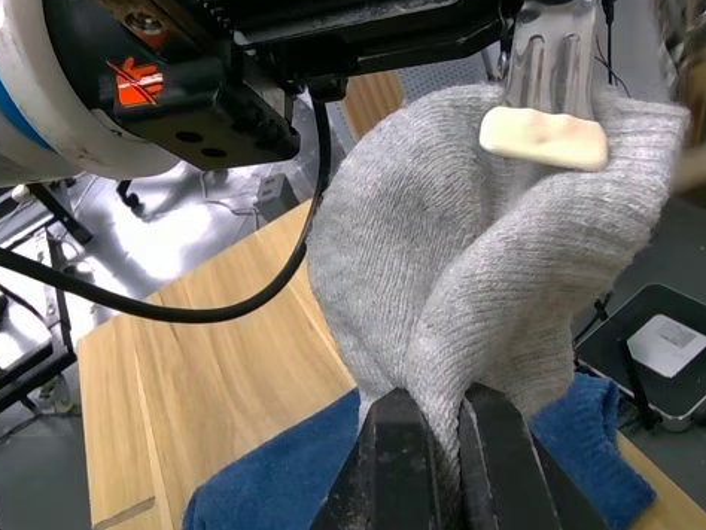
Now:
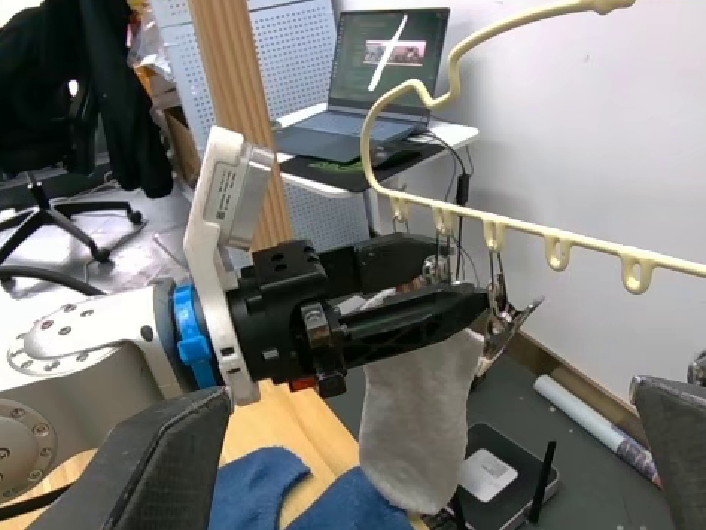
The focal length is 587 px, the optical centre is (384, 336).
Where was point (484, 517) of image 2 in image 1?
[672, 395]
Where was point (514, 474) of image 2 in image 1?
[705, 340]
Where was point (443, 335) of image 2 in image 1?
moved
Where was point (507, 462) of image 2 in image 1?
[693, 327]
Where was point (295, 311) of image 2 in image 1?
moved
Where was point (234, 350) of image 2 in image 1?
moved
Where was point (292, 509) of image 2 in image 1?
hidden
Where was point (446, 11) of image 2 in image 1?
out of view
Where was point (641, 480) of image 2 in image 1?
out of view
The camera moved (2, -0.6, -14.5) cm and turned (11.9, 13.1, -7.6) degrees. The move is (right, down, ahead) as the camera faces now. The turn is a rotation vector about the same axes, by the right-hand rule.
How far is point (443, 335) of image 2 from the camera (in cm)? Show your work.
In image 1: it moved, so can't triangulate
Depth ≈ 26.4 cm
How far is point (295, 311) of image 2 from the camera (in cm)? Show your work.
In image 1: it moved, so can't triangulate
Depth ≈ 24.3 cm
